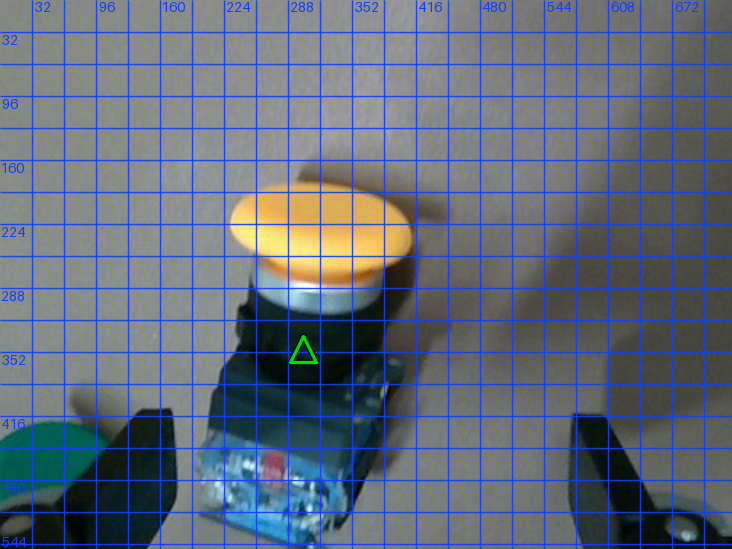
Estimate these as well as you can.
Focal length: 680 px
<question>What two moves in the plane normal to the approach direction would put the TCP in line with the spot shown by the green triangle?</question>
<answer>left by 1.2 centimetres / up by 3.2 centimetres</answer>
